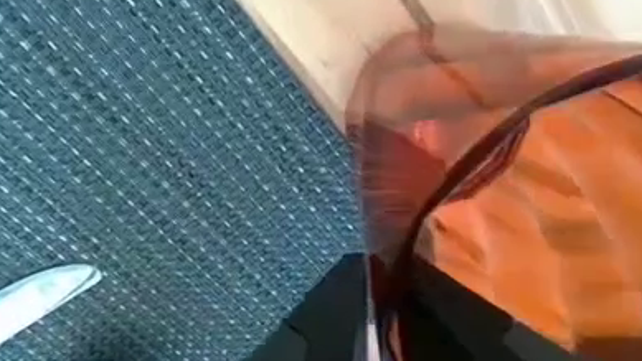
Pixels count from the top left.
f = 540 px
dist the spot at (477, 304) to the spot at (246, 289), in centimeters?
16.0 cm

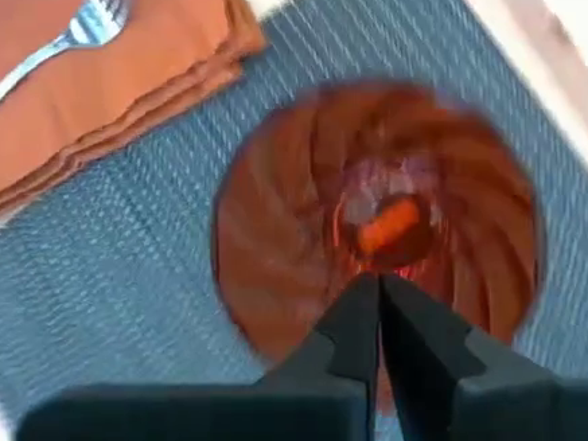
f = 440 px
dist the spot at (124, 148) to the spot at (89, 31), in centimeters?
6.5 cm

